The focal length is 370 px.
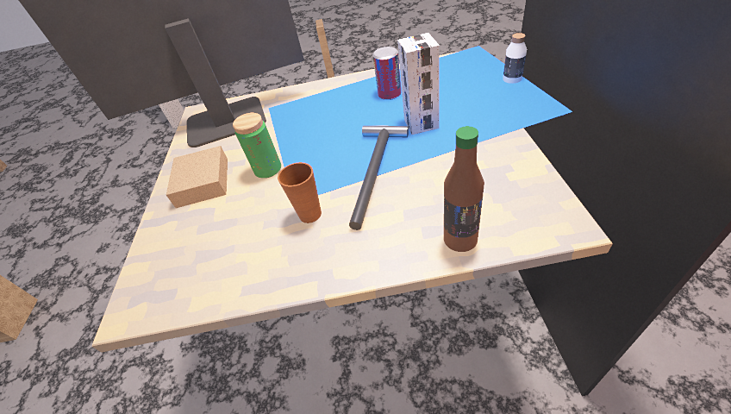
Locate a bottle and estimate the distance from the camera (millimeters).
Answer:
[463, 193], 552 millimeters

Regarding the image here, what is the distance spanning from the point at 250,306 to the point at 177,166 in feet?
1.43

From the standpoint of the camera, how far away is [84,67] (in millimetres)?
867

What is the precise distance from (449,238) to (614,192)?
50.2 cm

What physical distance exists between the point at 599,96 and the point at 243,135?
80.3 cm

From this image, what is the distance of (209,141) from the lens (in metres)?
1.00

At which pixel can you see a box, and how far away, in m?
(197, 177), 0.839 m

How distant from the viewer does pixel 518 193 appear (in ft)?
2.38

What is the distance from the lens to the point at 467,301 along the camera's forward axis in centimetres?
152.7

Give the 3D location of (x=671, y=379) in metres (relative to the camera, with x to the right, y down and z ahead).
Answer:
(1.010, 0.569, 1.234)

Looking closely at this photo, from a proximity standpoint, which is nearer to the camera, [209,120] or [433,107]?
[433,107]

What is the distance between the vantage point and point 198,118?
1.09m

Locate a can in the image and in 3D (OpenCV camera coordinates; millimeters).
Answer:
[387,72], at (57, -347, 965)

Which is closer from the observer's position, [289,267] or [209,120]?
[289,267]

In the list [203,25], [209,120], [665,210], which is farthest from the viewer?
[209,120]

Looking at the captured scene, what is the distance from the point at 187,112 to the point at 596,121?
1.13 m

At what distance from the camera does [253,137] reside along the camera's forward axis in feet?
2.57

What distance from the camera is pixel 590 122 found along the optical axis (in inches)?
35.69

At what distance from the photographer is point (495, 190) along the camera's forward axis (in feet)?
2.43

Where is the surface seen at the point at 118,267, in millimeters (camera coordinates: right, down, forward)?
(-1281, 315, 1936)
